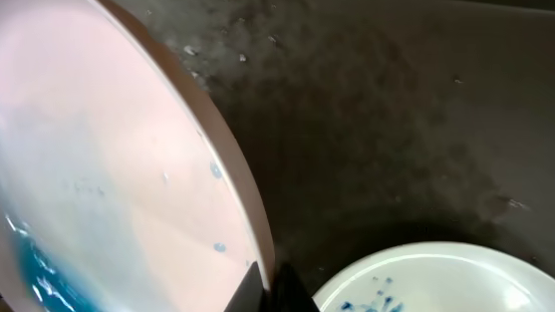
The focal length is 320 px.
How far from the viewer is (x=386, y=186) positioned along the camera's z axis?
0.657 ft

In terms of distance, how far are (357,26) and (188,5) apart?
0.353ft

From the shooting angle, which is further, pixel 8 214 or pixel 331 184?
pixel 331 184

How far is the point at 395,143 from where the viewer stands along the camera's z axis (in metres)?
0.196

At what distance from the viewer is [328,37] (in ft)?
0.638

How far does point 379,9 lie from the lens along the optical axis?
0.187 metres

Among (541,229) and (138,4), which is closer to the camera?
(541,229)

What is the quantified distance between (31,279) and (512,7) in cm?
26.6

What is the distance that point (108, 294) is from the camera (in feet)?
0.396

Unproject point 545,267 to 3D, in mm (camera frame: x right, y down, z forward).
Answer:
(157, 65, 190)

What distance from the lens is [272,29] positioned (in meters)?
0.200

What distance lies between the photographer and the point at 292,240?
0.216 m

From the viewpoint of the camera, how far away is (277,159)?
21.1 centimetres

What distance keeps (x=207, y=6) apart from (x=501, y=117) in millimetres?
188

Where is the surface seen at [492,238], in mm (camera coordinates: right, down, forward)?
(128, 49, 193)

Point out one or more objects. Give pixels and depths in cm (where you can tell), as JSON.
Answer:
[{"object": "white plate", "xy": [86, 149]}, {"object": "dark tray", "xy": [405, 129], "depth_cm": 19.4}]

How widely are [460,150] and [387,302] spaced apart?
105 mm
